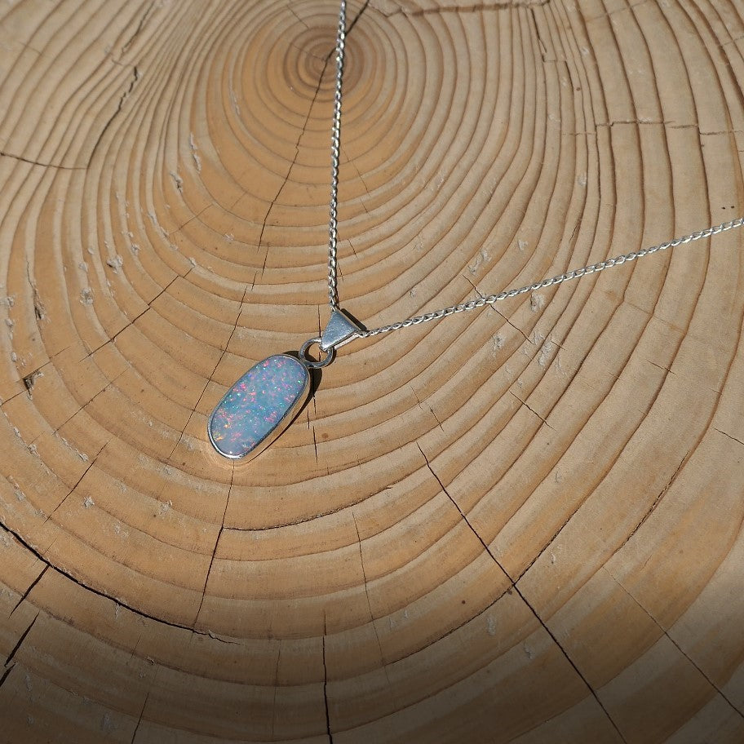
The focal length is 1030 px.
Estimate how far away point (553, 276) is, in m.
0.134
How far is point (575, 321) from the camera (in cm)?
13.0
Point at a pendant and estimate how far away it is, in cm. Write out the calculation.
Pixel: (272, 394)
Opposite edges: (217, 449), (349, 319)
Apparent size = sqrt((349 - 217)^2 + (449 - 319)^2) = 185 px
Actual size ≈ 2.4 cm
Distance from the camera = focal length * actual size / apparent size = 1030 * 2.4 / 185 = 13.4 cm
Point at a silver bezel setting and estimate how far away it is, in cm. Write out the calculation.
Pixel: (279, 422)
Opposite edges: (222, 457), (308, 369)
Apparent size = sqrt((308 - 222)^2 + (457 - 369)^2) = 123 px
Actual size ≈ 1.6 cm
Distance from the camera = focal length * actual size / apparent size = 1030 * 1.6 / 123 = 13.4 cm
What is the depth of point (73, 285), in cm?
13.4
